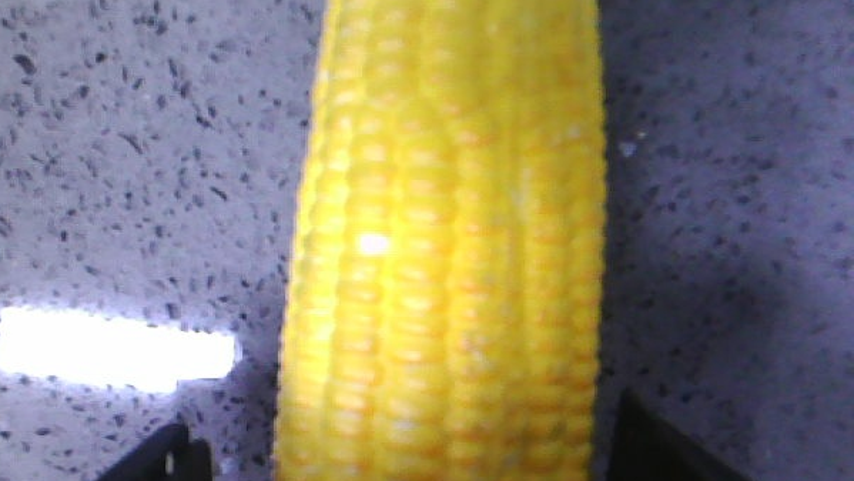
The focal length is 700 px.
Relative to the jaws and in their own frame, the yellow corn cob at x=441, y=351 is 0.3 centimetres right, 3.1 centimetres up and 1.9 centimetres back.
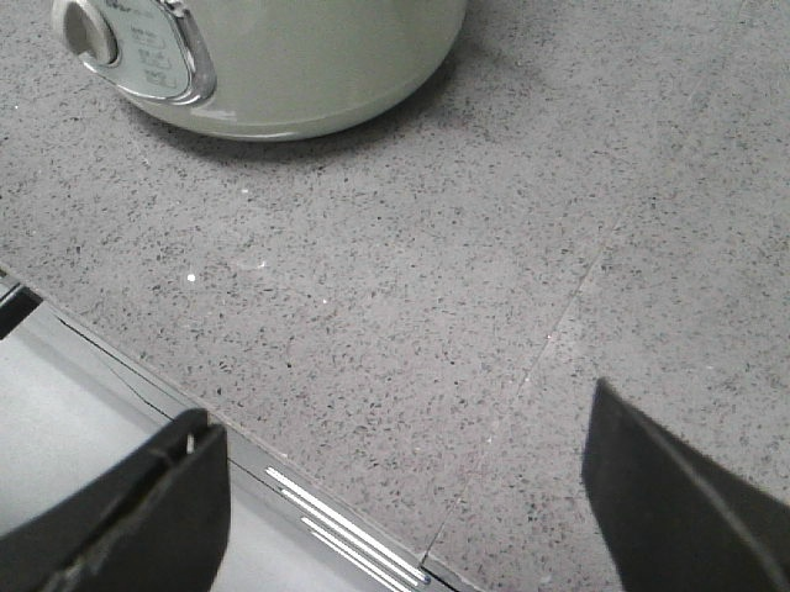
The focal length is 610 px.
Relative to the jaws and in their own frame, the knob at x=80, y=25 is 15.5 centimetres left, 8.3 centimetres up and 22.3 centimetres forward.
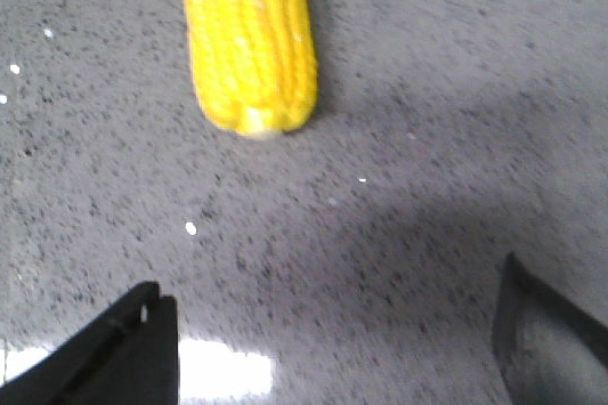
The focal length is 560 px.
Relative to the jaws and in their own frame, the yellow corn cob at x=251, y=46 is 3.1 centimetres left, 3.8 centimetres up and 11.8 centimetres forward.
